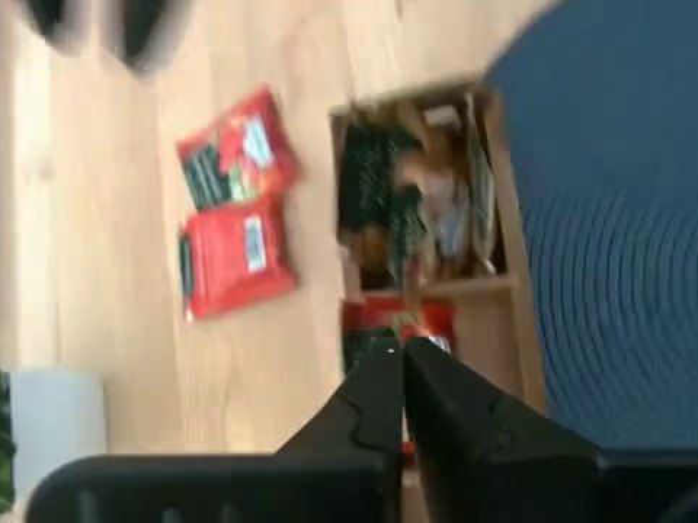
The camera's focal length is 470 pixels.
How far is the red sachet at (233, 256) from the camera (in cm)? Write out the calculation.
True size ≈ 6.0 cm
Opposite edges: (222, 208), (245, 304)
Size in pixels = √((245 − 222)² + (304 − 208)²) = 99 px
Depth = focal length × true size ÷ size in pixels = 470 × 6.0 ÷ 99 = 28.5 cm
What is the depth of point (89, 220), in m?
0.326
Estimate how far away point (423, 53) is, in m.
0.263
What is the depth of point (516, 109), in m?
0.238
